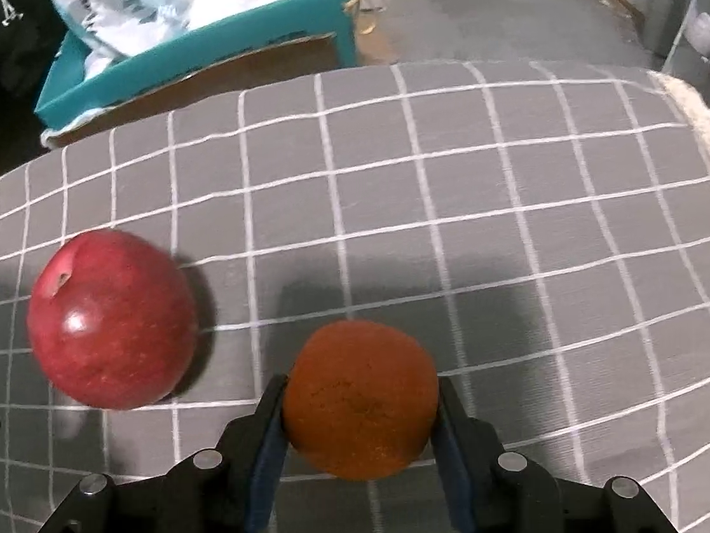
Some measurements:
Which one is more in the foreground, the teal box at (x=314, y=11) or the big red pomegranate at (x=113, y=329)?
big red pomegranate
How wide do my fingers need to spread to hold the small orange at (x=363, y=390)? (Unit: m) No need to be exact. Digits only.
0.04
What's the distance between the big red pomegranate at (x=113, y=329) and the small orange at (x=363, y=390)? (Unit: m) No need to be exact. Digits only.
0.08
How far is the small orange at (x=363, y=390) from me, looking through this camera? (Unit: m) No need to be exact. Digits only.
0.09
